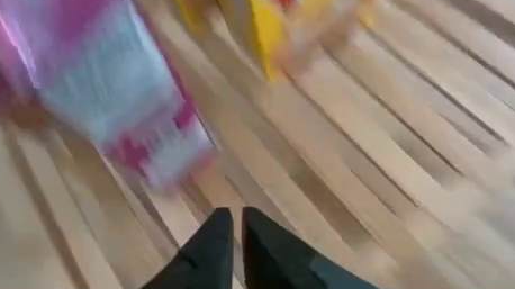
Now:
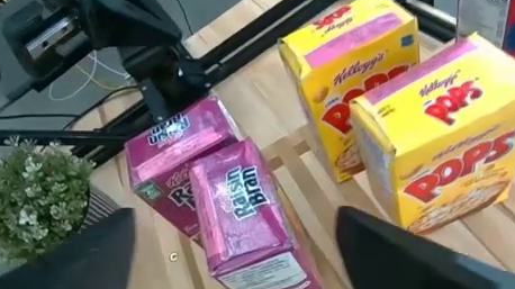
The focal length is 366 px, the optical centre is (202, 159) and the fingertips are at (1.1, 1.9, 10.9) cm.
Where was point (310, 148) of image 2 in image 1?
[160, 1]
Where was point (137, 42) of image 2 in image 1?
out of view
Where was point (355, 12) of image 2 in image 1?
out of view
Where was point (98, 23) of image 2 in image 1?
out of view
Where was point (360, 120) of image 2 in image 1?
out of view
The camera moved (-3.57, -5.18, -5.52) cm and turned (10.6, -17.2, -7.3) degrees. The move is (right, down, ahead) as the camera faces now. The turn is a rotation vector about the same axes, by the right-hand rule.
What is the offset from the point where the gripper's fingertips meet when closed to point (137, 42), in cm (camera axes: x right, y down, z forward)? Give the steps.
Same point in image 1: out of view, so can't triangulate
Depth ≈ 29.8 cm
Right of the camera = (x - centre x) × depth / focal length = (137 - 202) × 29.8 / 366 = -5.3 cm
Down from the camera = (y - centre y) × depth / focal length = (42 - 159) × 29.8 / 366 = -9.5 cm
From the fingertips = (right, down, depth) - fingertips = (-5.3, -9.5, 29.8) - (1.1, 1.9, 10.9) = (-6.4, -11.4, 18.9) cm
Between the fingers? no
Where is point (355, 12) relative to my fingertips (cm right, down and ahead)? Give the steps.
Same point in image 1: out of view, so can't triangulate
Depth ≈ 20.9 cm
Right of the camera = (x - centre x) × depth / focal length = (355 - 202) × 20.9 / 366 = 8.7 cm
Down from the camera = (y - centre y) × depth / focal length = (12 - 159) × 20.9 / 366 = -8.4 cm
From the fingertips = (right, down, depth) - fingertips = (8.7, -8.4, 20.9) - (1.1, 1.9, 10.9) = (7.6, -10.3, 10.0) cm
Between the fingers? no
